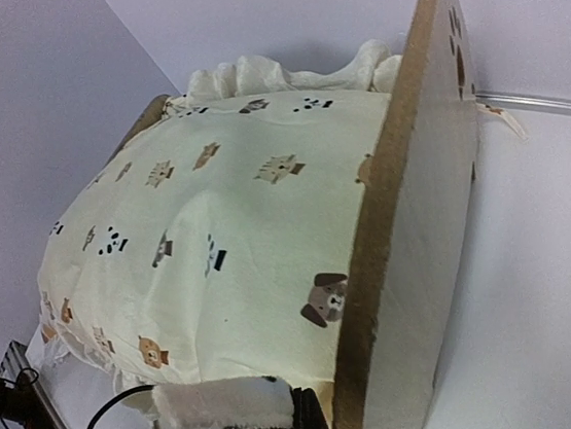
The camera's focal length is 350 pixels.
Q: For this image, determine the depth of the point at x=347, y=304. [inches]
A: Estimated at 4.2 inches.
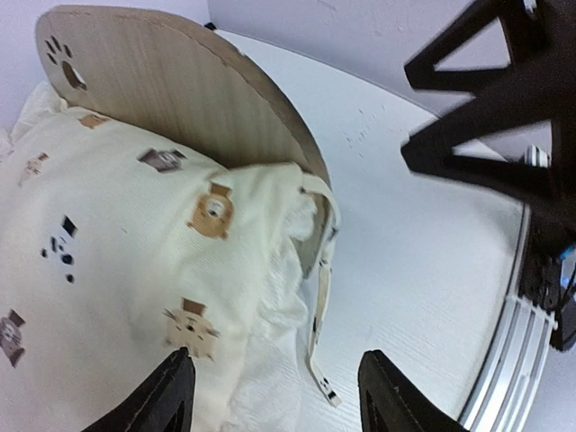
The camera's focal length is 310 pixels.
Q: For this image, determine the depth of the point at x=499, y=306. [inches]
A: Estimated at 12.0 inches.
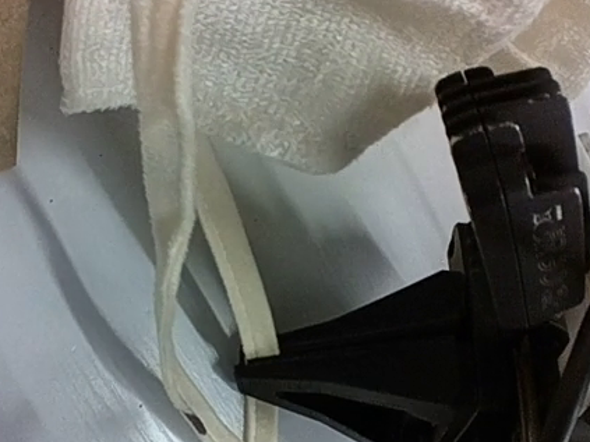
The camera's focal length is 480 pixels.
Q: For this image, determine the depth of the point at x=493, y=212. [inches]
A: Estimated at 3.0 inches.
